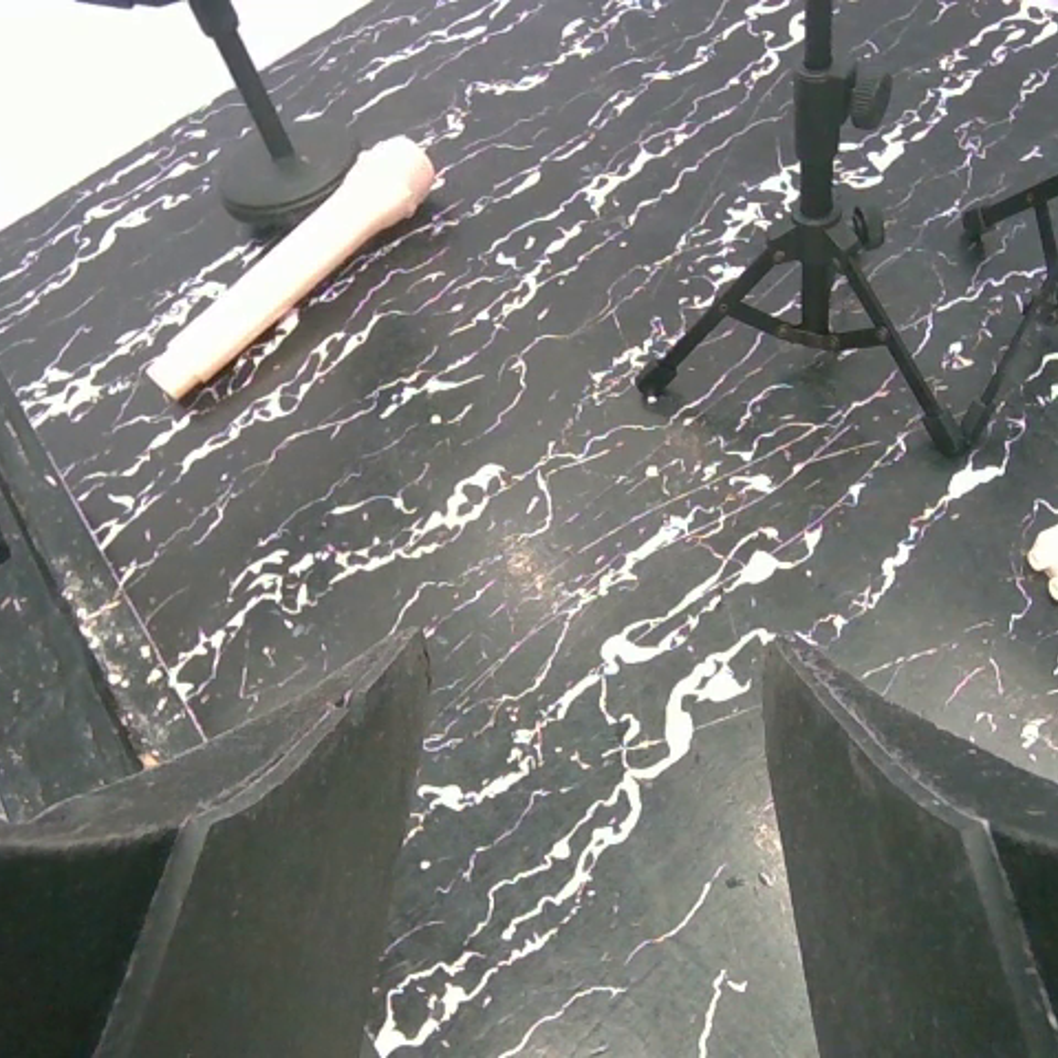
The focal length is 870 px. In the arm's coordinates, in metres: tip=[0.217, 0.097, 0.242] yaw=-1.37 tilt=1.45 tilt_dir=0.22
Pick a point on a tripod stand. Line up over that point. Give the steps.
Tripod stand: at (823, 241)
Spot straight below the gripper: (709, 908)
Gap right in the picture ≈ 0.079 m
Gap up in the picture ≈ 0.261 m
Picture right, in the arm's axes = (cos(yaw), sin(yaw)) = (cos(-1.37), sin(-1.37)) = (0.199, -0.980)
Picture up, in the arm's axes = (-sin(yaw), cos(yaw)) = (0.980, 0.199)
Move = gap right × picture right + gap up × picture up = 0.079 × (0.199, -0.980) + 0.261 × (0.980, 0.199) = (0.272, -0.025) m
New position = tip + move = (0.217, 0.097) + (0.272, -0.025) = (0.489, 0.072) m
Length of the move = √(0.272² + (-0.025)²) = 0.273 m
Lined up before moving (within 0.02 m)? 0.273 ≥ 0.02, so no
